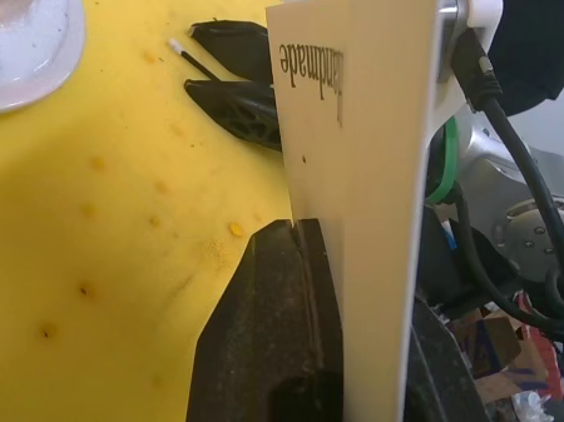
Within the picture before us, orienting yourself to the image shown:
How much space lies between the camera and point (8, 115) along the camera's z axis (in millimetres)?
132

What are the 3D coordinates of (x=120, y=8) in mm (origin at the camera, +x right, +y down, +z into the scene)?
(-68, -86, 202)

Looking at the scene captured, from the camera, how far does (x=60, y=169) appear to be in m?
0.137

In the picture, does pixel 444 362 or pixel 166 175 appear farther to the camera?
pixel 166 175

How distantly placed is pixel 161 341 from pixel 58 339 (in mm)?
30

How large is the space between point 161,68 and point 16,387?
0.465ft

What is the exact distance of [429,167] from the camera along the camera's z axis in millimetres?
255

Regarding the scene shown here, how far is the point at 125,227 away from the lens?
0.146 m

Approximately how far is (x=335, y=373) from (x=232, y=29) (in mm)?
219

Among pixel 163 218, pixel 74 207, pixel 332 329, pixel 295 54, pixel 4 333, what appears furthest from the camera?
pixel 163 218

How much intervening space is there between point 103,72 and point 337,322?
0.481 feet

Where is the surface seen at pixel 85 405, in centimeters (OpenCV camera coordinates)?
(-4.4, 4.4, 11.0)

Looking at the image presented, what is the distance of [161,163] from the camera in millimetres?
174

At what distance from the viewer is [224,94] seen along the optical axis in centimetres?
21.1

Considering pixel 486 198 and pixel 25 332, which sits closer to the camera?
pixel 25 332

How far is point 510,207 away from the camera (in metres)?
0.267

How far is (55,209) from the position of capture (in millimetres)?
129

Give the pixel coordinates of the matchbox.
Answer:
(371, 212)
